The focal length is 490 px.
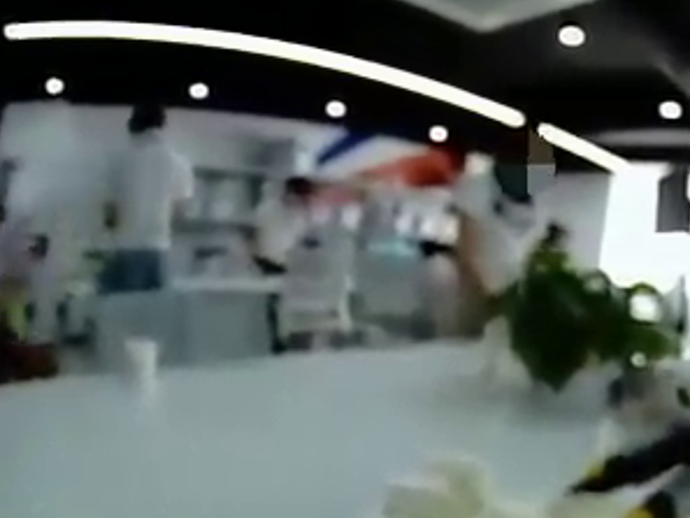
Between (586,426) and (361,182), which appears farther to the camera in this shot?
(361,182)

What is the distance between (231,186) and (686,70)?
4533 mm

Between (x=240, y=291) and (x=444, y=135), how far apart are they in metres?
5.87

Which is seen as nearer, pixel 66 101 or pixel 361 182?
pixel 66 101

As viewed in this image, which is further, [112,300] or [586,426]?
[112,300]

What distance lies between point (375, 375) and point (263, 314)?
374mm

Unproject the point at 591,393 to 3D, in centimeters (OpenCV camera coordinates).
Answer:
(46.6, 24.2, 83.2)

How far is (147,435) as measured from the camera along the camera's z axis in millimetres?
670

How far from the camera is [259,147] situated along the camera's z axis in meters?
5.51

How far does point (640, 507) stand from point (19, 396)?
3.396 ft

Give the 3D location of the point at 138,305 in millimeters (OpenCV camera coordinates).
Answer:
(-494, 83, 1110)

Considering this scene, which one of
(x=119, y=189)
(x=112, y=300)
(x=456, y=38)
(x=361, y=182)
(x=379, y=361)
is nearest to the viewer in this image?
(x=112, y=300)

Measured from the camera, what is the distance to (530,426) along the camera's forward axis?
0.76 m

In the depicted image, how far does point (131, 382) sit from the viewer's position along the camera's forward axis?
939 millimetres

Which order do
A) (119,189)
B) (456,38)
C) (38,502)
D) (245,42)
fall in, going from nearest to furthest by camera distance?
(38,502) < (119,189) < (245,42) < (456,38)

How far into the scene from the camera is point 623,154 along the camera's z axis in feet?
18.23

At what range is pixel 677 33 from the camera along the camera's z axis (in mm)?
2726

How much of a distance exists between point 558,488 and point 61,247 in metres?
4.94

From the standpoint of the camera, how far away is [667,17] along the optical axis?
257.7cm

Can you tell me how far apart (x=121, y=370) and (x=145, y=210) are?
141.9cm

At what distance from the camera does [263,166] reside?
218.29 inches

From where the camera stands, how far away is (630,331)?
2.550 feet

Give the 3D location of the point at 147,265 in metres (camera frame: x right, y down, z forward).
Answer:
(-0.964, -0.014, 2.301)
